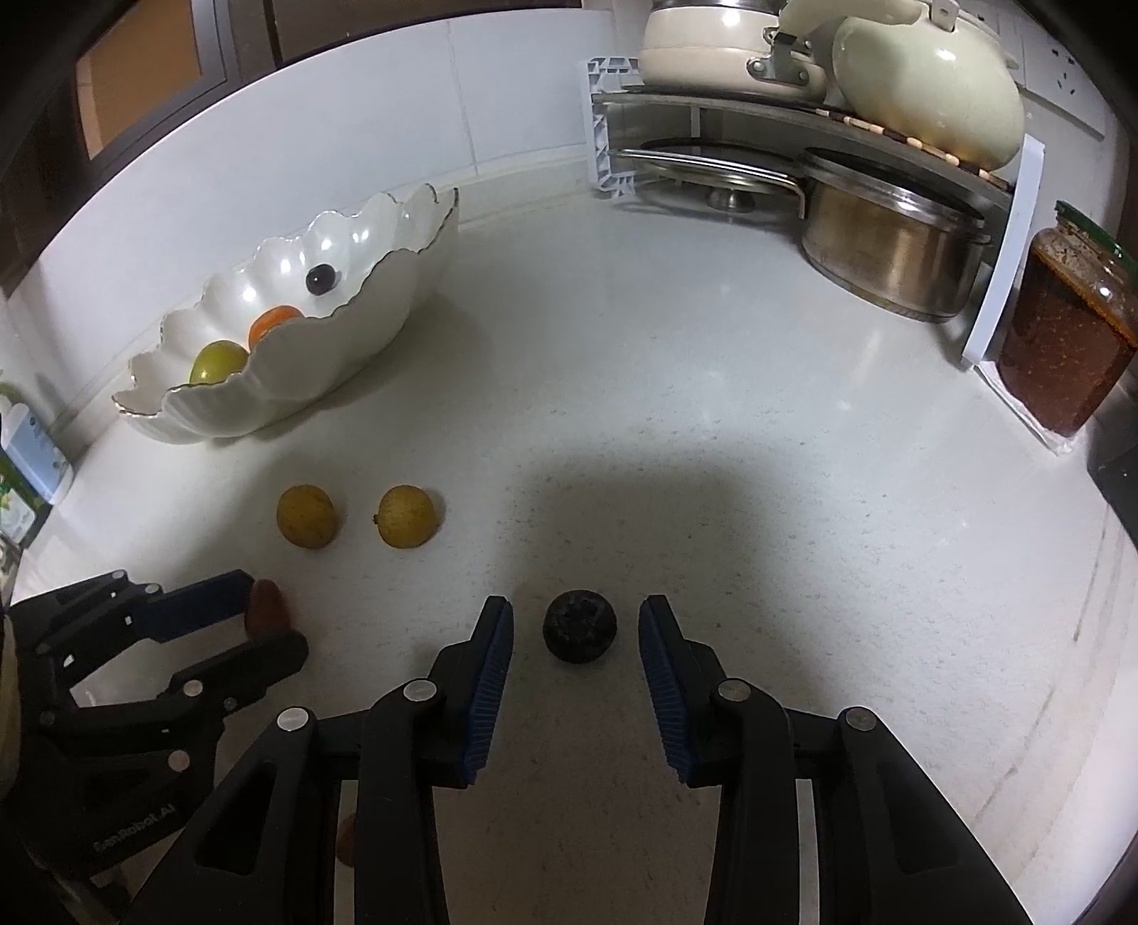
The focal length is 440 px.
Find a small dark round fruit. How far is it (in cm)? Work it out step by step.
Location: (578, 627)
Edge pixels: (543, 626), (617, 626)
Apparent span = 617 - 543 = 74 px
Physical span ≈ 2.1 cm
Depth = focal length · physical span / apparent span = 440 · 2.1 / 74 = 12.5 cm
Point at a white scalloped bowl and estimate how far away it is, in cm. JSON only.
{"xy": [389, 255], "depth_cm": 16.7}
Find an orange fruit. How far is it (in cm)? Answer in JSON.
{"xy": [282, 313], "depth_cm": 22.6}
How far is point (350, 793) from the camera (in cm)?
10.3
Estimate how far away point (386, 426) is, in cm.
20.1
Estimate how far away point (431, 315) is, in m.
0.27
